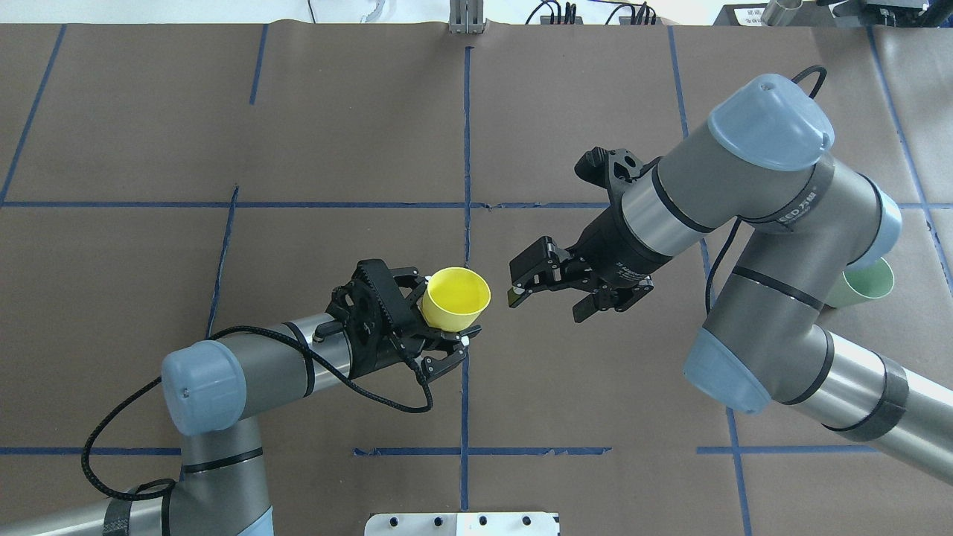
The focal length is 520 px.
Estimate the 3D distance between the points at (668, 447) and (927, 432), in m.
0.373
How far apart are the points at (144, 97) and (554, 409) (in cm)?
92.8
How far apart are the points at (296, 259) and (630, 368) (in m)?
0.562
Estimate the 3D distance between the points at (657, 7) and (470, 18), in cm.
46.8
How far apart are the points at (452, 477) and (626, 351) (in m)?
0.324
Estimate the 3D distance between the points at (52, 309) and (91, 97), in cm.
41.5
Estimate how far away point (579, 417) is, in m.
0.776
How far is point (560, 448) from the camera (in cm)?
76.0
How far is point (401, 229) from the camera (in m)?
0.882
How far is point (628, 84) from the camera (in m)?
0.990
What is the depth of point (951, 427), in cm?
42.2
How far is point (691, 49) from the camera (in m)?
1.020
